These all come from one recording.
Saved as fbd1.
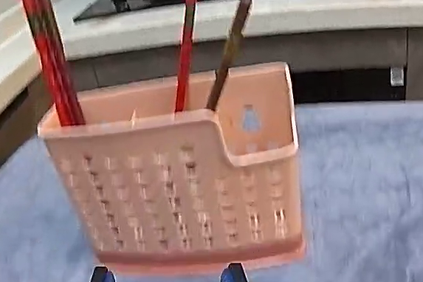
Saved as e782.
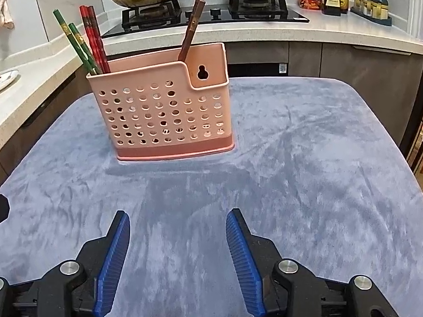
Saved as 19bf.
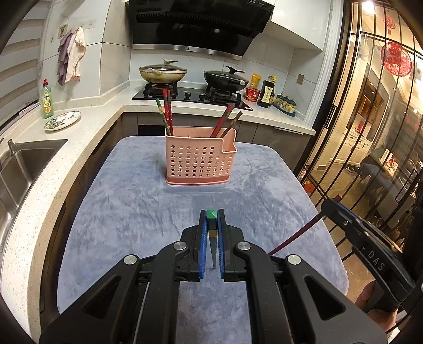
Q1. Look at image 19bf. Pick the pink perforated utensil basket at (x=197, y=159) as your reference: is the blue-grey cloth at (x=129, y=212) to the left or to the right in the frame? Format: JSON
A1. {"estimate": "left"}

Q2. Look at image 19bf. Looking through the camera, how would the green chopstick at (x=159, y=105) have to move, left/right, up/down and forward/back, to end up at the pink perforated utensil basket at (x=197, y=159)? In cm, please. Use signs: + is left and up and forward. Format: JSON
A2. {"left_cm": -8.8, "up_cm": -12.5, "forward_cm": 5.6}

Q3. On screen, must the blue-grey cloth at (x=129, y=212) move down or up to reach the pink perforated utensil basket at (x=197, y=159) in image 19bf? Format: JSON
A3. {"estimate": "up"}

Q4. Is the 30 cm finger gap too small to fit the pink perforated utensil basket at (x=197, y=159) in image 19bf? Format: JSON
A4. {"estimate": false}

